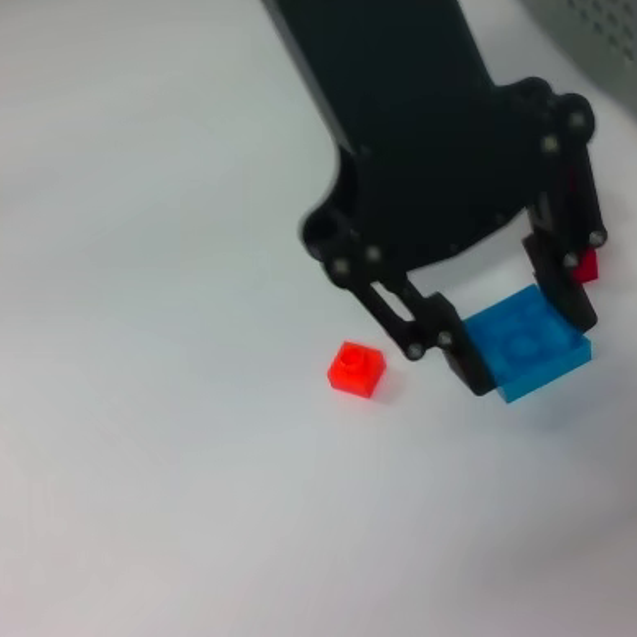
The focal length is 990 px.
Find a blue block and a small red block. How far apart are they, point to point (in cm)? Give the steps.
Blue block: at (526, 343), depth ≈ 32.6 cm
Small red block: at (356, 370), depth ≈ 35.5 cm
Difference across the image ≈ 5.5 cm
Depth difference = 35.5 - 32.6 = 2.9 cm
Total distance = sqrt(difference across the image^2 + depth difference^2) = sqrt(5.5^2 + 2.9^2) = 6.2 cm
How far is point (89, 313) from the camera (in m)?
0.425
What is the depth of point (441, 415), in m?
0.346
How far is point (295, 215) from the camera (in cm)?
42.7
